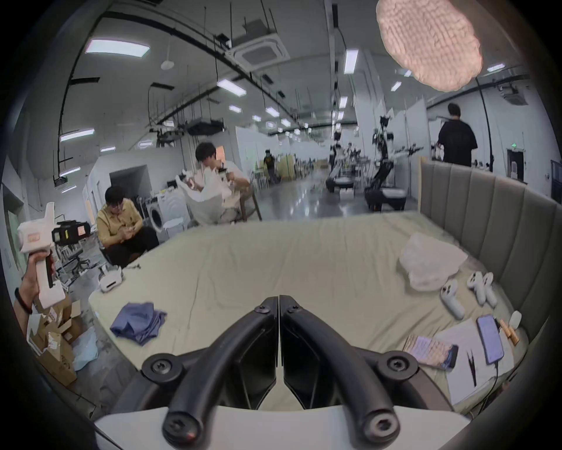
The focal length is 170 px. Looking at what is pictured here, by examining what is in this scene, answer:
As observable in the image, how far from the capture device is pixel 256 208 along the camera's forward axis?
2.060m

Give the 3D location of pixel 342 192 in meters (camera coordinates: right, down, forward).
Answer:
(1.326, -0.714, 3.435)

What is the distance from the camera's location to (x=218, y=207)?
1524mm

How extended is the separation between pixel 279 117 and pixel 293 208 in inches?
220.71

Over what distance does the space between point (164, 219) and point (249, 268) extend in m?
2.428

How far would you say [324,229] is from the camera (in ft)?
3.100

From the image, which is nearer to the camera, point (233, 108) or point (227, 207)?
point (227, 207)

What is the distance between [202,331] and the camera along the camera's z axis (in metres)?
0.392

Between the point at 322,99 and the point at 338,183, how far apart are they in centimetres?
516.9

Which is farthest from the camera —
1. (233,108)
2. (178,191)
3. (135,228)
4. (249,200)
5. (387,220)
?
(233,108)

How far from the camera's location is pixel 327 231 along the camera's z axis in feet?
3.019

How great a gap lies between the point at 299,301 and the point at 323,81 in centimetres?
778.1

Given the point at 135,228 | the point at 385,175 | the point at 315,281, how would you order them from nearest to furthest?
the point at 315,281
the point at 135,228
the point at 385,175

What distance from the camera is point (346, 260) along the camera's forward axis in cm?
63.3

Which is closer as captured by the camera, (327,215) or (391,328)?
(391,328)

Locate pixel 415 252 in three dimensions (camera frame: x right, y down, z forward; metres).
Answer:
(0.480, 0.096, 0.462)

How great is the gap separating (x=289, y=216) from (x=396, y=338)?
2.827 m

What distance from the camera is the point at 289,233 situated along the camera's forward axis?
965mm

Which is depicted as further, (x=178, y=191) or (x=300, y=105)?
(x=300, y=105)

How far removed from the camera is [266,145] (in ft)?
22.662

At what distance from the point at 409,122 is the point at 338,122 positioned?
15.865ft

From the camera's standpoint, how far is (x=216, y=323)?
0.422 m

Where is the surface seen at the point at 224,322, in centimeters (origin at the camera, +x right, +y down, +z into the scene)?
(-17.2, 29.2, 42.7)
